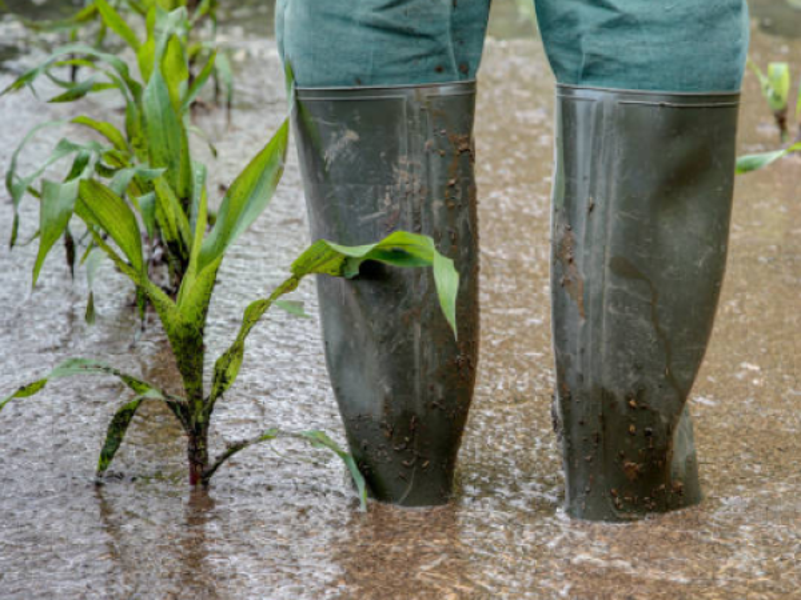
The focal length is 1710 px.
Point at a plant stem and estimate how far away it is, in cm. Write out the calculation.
Position in the image: (198, 455)
Opposite edges: (195, 486), (200, 424)
Size in pixels = √((200 − 195)² + (486 − 424)²) = 62 px
True size ≈ 4.9 cm
Distance from the camera = focal length × true size / size in pixels = 1710 × 4.9 / 62 = 135.1 cm
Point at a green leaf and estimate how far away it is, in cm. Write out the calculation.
Position in the image: (343, 267)
Opposite edges: (215, 363), (434, 248)
Size in pixels = √((434 − 215)² + (363 − 248)²) = 247 px
True size ≈ 18.1 cm
Distance from the camera = focal length × true size / size in pixels = 1710 × 18.1 / 247 = 125.3 cm
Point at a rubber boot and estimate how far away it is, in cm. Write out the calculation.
Position in the image: (636, 290)
Opposite edges: (620, 518), (648, 94)
Size in pixels = √((648 − 620)² + (518 − 94)²) = 425 px
True size ≈ 31.3 cm
Distance from the camera = focal length × true size / size in pixels = 1710 × 31.3 / 425 = 125.9 cm
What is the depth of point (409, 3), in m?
1.24
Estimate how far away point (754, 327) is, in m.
1.72
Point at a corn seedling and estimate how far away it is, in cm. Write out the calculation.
Position in the image: (776, 92)
Opposite edges: (769, 64), (786, 139)
Size in pixels = √((786 − 769)² + (139 − 64)²) = 77 px
True size ≈ 10.6 cm
Distance from the camera = focal length × true size / size in pixels = 1710 × 10.6 / 77 = 235.4 cm
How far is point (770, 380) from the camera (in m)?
1.58
